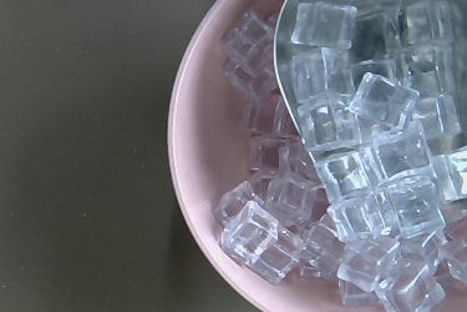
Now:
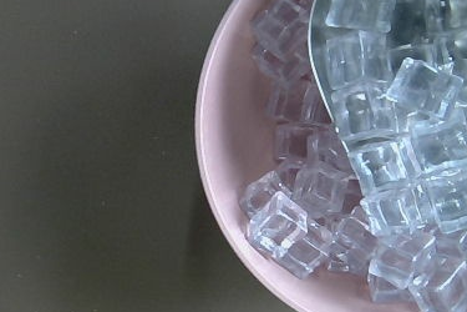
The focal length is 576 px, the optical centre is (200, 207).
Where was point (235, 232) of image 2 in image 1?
[209, 240]
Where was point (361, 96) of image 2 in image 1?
[324, 109]
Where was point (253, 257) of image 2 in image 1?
[226, 264]
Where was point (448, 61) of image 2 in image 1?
[408, 75]
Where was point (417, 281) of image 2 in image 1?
[383, 284]
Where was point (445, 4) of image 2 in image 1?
[402, 22]
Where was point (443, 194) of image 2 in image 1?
[404, 200]
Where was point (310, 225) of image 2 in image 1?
[281, 232]
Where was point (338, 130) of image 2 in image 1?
[304, 141]
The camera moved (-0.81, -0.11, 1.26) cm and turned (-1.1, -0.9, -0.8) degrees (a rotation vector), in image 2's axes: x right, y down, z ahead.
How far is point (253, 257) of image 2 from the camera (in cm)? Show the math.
In image 1: (226, 264)
Lens distortion: small
Corrected for the turn = (226, 264) rotated by (1.1, 0.9, 0.8) degrees = (234, 253)
Shift in x = 234 − 253 = -19 px
Pixels from centre = 234 − 200 = 34 px
Depth = (focal length × move right − pixels from centre × move ahead) ÷ shift = (576 × (-0.81) − 34 × 1.26) ÷ (-19) = (-466.56 − 42.84) ÷ (-19) = -509.4 ÷ (-19) = 26.8 cm
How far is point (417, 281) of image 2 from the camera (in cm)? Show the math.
In image 1: (383, 284)
Lens distortion: small
Corrected for the turn = (383, 284) rotated by (1.1, 0.9, 0.8) degrees = (392, 276)
Shift in x = 392 − 417 = -25 px
Pixels from centre = 392 − 200 = 192 px
Depth = (focal length × move right − pixels from centre × move ahead) ÷ shift = (576 × (-0.81) − 192 × 1.26) ÷ (-25) = (-466.56 − 241.92) ÷ (-25) = -708.48 ÷ (-25) = 28.3 cm
